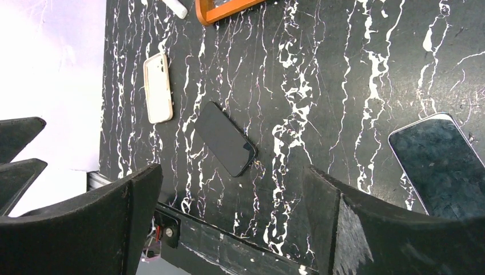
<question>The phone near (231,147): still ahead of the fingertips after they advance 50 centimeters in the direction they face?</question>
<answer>no</answer>
